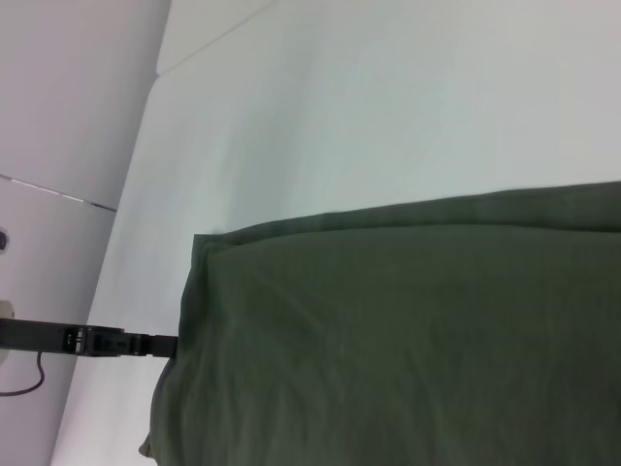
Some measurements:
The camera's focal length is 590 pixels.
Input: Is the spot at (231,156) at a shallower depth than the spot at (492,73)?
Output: nope
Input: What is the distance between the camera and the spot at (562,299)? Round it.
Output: 0.26 m
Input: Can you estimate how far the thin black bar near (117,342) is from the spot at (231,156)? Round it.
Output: 0.21 m
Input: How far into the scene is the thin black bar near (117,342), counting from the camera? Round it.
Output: 0.49 m
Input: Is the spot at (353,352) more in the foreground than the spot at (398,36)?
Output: yep
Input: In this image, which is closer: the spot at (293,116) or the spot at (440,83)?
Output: the spot at (440,83)
